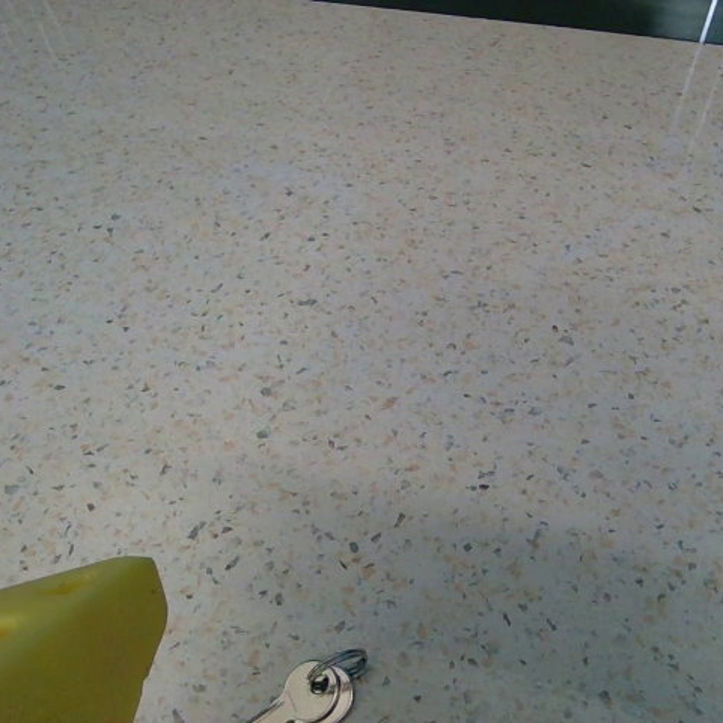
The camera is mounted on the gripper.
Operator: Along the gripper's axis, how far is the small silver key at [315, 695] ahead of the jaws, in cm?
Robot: 2.8 cm
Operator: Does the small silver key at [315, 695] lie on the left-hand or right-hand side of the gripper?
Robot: left
